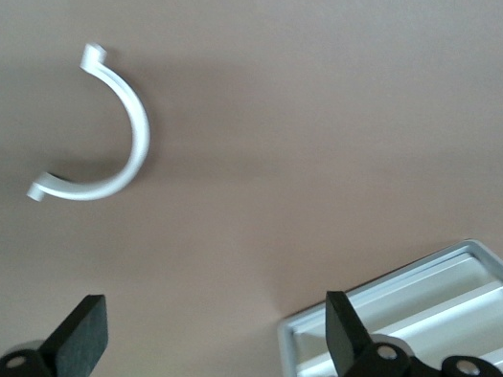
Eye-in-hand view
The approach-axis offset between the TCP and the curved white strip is 27 centimeters.
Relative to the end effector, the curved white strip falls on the left.
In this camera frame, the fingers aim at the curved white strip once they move up.
